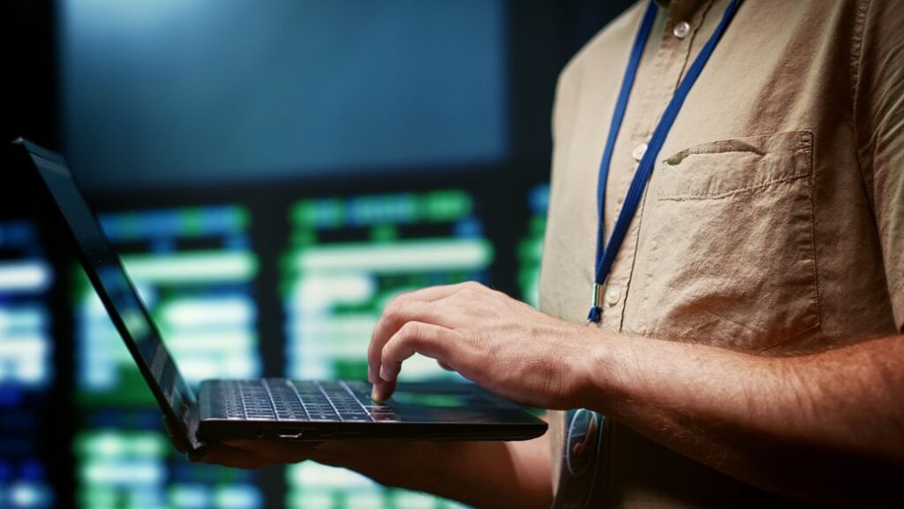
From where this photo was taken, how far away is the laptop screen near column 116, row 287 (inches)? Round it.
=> approximately 32 in
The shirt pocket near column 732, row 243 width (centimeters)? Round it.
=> approximately 13 cm
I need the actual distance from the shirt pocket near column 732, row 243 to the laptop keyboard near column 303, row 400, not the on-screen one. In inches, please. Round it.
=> approximately 12 in
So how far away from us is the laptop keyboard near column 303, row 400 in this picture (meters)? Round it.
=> approximately 0.80 m
